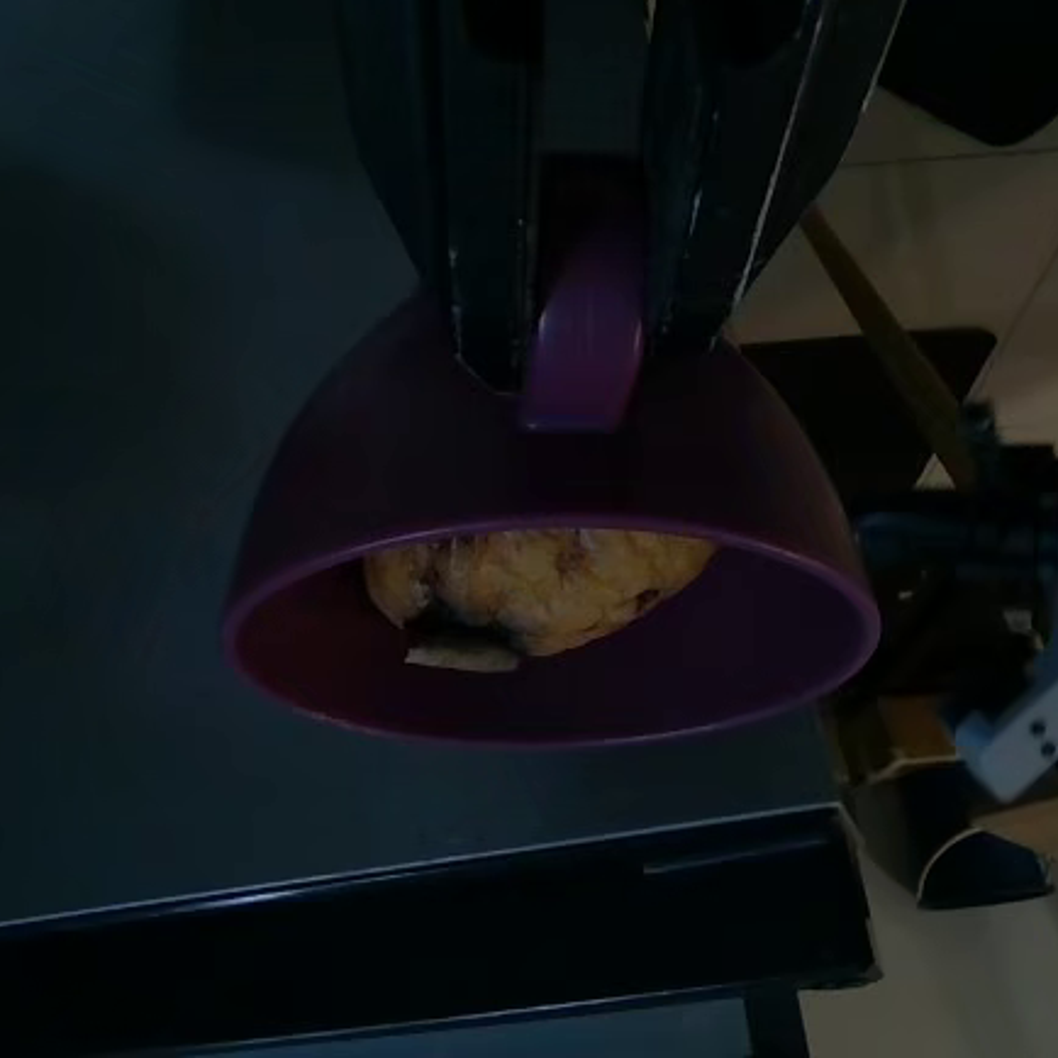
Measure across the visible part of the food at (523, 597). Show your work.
Actual size ≈ 5.2 cm
Edge pixels: (388, 617), (701, 572)
Size in the image = √((701 − 388)² + (617 − 572)²) = 316 px
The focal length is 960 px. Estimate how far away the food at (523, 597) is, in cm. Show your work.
Distance from the camera = focal length × actual size / size in the image = 960 × 5.2 / 316 = 15.8 cm
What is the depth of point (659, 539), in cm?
14.6
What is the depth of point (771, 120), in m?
0.070
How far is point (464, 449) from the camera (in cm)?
9.2
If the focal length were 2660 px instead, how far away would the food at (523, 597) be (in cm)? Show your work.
Distance from the camera = focal length × actual size / size in the image = 2660 × 5.2 / 316 = 43.8 cm
